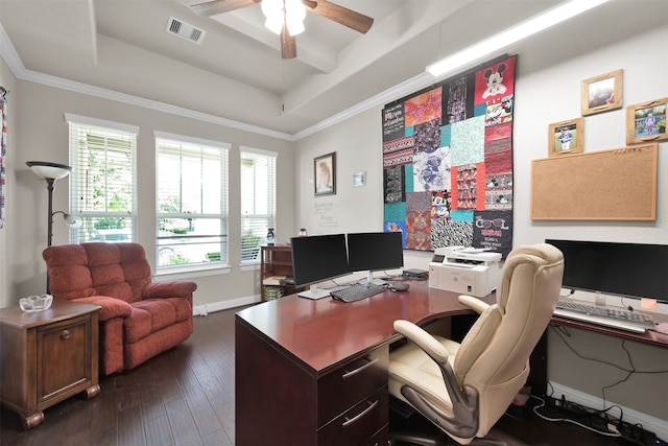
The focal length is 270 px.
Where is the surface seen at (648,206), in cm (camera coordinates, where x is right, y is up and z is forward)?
(191, 10, 162)

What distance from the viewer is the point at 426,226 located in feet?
9.02

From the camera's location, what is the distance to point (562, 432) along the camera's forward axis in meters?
1.67

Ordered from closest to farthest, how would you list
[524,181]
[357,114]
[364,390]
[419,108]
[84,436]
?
[364,390] → [84,436] → [524,181] → [419,108] → [357,114]

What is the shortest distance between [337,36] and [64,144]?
3.08 meters

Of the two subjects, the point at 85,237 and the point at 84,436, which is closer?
the point at 84,436

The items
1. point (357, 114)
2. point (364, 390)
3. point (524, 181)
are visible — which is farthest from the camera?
point (357, 114)

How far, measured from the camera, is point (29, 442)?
1.56m

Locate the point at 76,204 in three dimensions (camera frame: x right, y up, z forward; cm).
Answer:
(-282, 21, 293)

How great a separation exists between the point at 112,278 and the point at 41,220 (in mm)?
932

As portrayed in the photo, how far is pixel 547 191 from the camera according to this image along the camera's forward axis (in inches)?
78.0

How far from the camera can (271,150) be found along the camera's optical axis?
14.5 feet

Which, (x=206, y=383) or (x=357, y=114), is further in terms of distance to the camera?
(x=357, y=114)

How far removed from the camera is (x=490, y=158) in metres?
2.28

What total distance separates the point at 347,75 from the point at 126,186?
2.88 metres

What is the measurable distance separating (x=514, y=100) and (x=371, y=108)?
158 centimetres

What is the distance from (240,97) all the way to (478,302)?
3526 millimetres

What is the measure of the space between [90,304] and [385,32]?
3.36 metres

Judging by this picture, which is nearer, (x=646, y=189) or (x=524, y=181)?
(x=646, y=189)

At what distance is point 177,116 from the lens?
3.56 meters

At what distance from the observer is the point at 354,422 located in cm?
109

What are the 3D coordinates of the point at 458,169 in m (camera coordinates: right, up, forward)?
(1.16, 0.50, 2.48)

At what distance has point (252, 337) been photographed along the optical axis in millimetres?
1320
